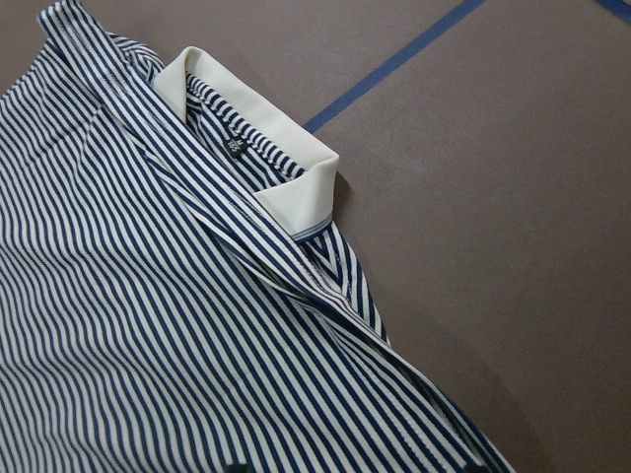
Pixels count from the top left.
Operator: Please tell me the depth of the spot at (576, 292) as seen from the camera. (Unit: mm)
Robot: It's roughly 223 millimeters from the lens.
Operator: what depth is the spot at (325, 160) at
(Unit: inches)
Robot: That's 10.8 inches.
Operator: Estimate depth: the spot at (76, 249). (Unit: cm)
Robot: It's 32.2 centimeters away.
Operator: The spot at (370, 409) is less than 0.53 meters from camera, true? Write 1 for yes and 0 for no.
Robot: 1
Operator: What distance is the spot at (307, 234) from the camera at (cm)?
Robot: Around 26.6 centimeters.
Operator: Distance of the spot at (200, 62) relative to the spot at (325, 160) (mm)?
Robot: That's roughly 141 millimeters.
